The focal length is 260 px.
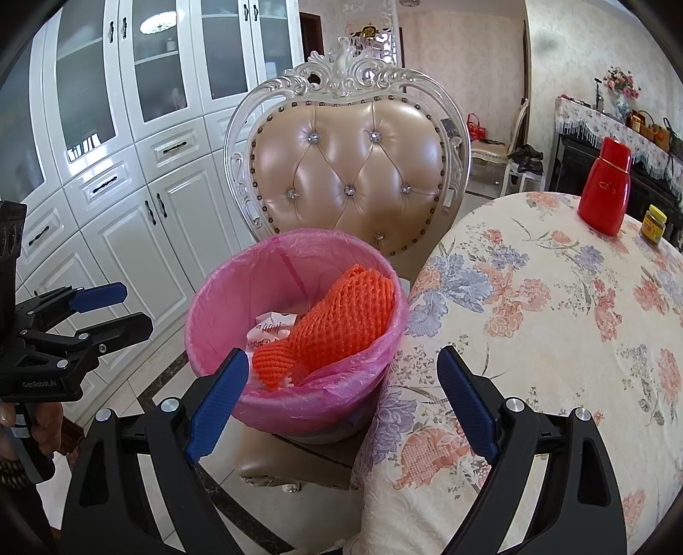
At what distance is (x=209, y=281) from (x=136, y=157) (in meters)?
1.037

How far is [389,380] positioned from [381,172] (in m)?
0.421

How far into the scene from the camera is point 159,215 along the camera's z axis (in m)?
1.000

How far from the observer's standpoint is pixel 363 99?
1.550ft

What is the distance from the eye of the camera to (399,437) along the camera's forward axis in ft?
0.611

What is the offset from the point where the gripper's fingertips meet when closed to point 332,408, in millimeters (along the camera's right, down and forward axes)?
(-9, 60, 56)

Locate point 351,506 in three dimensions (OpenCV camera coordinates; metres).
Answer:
(0.027, 0.729, 0.623)

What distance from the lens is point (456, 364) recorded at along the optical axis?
9.5 centimetres

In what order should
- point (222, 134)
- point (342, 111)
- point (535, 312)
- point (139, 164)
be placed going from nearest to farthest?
point (535, 312) → point (342, 111) → point (139, 164) → point (222, 134)

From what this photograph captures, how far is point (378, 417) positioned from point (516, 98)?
4.135m

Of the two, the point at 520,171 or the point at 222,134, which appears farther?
the point at 520,171

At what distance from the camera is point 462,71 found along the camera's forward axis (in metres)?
2.560

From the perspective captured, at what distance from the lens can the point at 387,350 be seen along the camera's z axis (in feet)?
0.683

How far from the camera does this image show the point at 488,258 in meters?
0.352

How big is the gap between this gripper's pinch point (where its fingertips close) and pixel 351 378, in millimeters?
66

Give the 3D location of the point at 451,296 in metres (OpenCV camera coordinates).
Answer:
(0.133, 0.017, 0.302)

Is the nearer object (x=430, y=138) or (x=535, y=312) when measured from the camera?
(x=535, y=312)

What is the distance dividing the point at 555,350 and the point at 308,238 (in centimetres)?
34.4

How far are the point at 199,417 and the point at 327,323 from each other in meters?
0.185

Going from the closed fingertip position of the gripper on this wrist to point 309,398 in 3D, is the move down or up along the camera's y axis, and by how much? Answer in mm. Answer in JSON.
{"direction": "down", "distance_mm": 48}

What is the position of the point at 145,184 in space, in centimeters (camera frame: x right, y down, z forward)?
(-89.3, -44.2, 88.3)

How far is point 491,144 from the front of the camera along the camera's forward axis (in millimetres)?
2339

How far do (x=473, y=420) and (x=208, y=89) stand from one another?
1.506 meters

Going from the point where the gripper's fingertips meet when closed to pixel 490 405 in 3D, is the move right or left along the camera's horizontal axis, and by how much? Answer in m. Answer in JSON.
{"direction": "right", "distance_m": 0.047}

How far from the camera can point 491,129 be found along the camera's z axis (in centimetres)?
286.6

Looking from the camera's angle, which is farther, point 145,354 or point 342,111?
point 145,354

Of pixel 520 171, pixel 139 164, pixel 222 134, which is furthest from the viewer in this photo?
pixel 520 171
